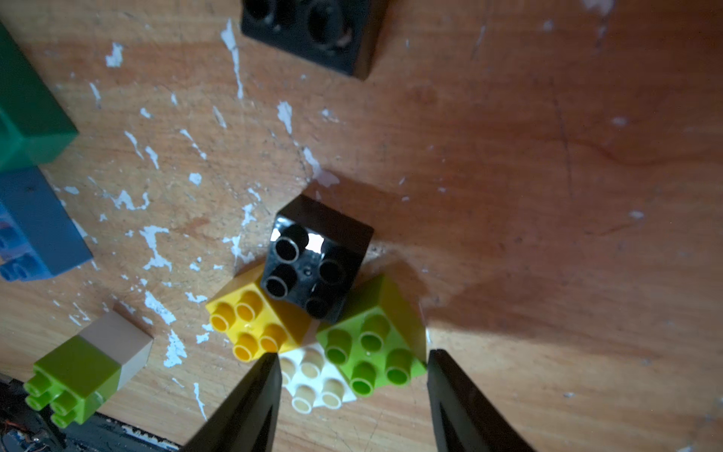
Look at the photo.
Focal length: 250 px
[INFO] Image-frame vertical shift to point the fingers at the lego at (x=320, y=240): up
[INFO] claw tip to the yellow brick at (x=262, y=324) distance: 41 mm
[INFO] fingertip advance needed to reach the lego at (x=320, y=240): 11 mm
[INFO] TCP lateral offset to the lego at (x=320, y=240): 12 mm to the left
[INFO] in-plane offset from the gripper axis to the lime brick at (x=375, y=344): 7 mm to the right, then 8 mm up
